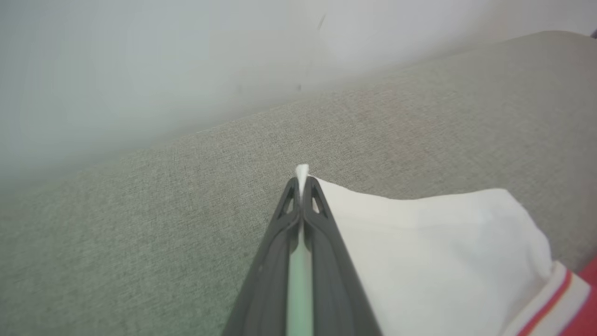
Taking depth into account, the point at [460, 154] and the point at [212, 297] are 19.1 cm apart.
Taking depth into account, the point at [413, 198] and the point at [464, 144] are 7.8 cm apart.
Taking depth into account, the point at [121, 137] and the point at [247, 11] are 21.3 cm apart.
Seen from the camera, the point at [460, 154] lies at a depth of 16.8 cm.
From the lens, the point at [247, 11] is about 23.9 cm away.
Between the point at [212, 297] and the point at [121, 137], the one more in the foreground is the point at [212, 297].
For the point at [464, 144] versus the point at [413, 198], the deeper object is the point at [464, 144].
